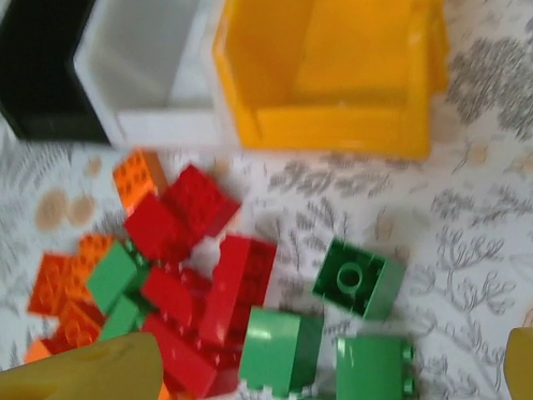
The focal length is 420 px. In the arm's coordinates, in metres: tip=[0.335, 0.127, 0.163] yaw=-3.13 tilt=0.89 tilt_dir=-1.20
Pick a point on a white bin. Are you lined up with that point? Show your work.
White bin: at (164, 127)
Where the gripper would land, going straight down: (442, 351)
Offset right in the image ≈ -0.165 m
Offset up in the image ≈ 0.149 m
Image right, in the arm's axes = (cos(yaw), sin(yaw)) = (cos(-3.13), sin(-3.13)) = (-1.000, -0.012)
Image up, in the arm's axes = (-sin(yaw), cos(yaw)) = (0.012, -1.000)
Move = offset right × image right + offset up × image up = -0.165 × (-1.000, -0.012) + 0.149 × (0.012, -1.000) = (0.167, -0.147) m
Goal = tip + move = (0.335, 0.127) + (0.167, -0.147) = (0.502, -0.020) m
Length of the move = √(0.167² + (-0.147)²) = 0.222 m
Lined up (within 0.02 m)? 0.222 ≥ 0.02, so no
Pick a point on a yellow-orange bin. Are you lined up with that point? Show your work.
Yellow-orange bin: at (335, 132)
Where the gripper would land, going straight down: (442, 351)
Offset right in the image ≈ -0.040 m
Offset up in the image ≈ 0.117 m
Image right, in the arm's axes = (cos(yaw), sin(yaw)) = (cos(-3.13), sin(-3.13)) = (-1.000, -0.012)
Image up, in the arm's axes = (-sin(yaw), cos(yaw)) = (0.012, -1.000)
Move = offset right × image right + offset up × image up = -0.040 × (-1.000, -0.012) + 0.117 × (0.012, -1.000) = (0.041, -0.117) m
Goal = tip + move = (0.335, 0.127) + (0.041, -0.117) = (0.376, 0.010) m
Length of the move = √(0.041² + (-0.117)²) = 0.124 m
Lined up (within 0.02 m)? 0.124 ≥ 0.02, so no
